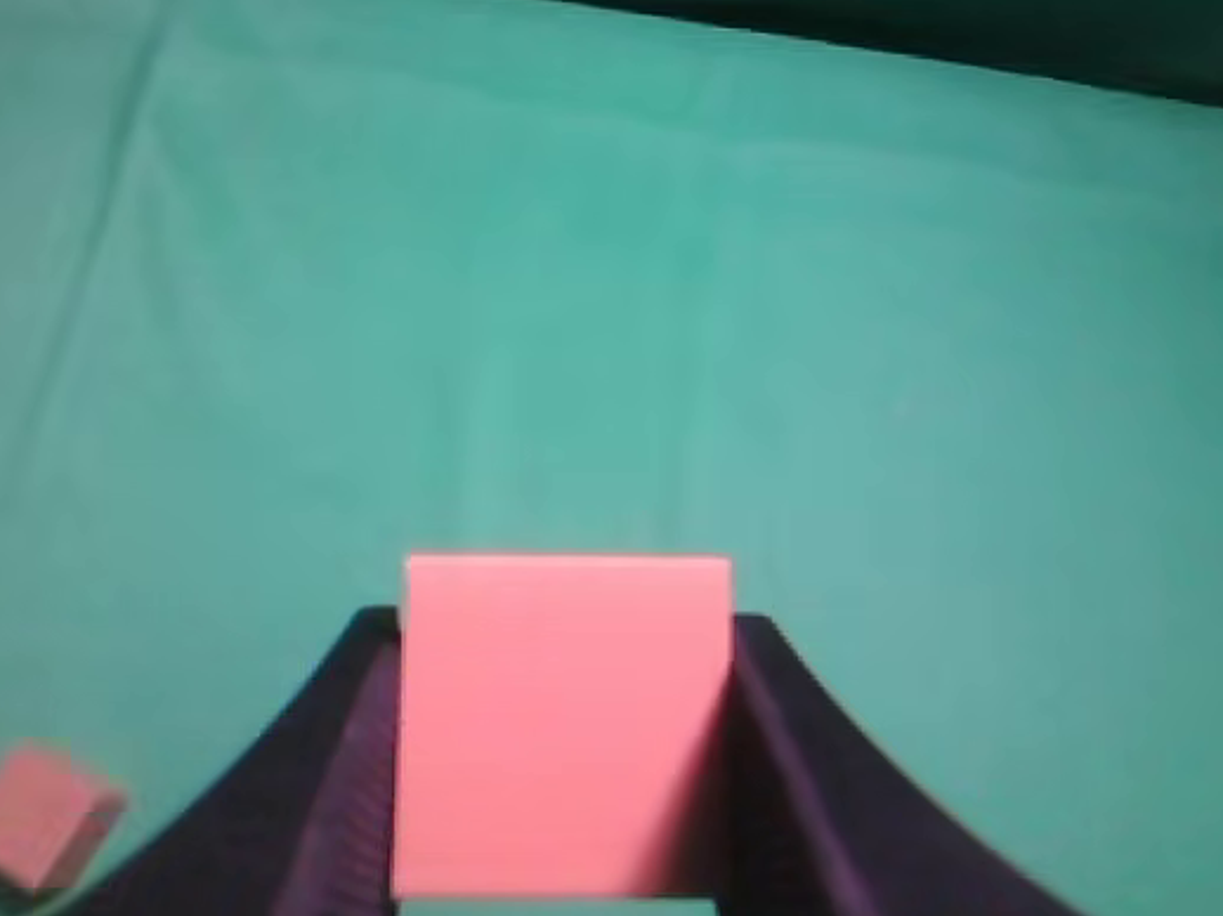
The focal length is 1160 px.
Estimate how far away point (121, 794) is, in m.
0.358
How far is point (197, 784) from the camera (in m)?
0.360
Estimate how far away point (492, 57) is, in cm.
47.1
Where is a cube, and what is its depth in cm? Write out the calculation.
Pixel: (565, 681)
Edges: (558, 898), (566, 556)
Span in the image = √((566 − 558)² + (898 − 556)²) = 342 px
Real span ≈ 3.0 cm
Distance = focal length × real span / span in the image = 1160 × 3.0 / 342 = 10.2 cm
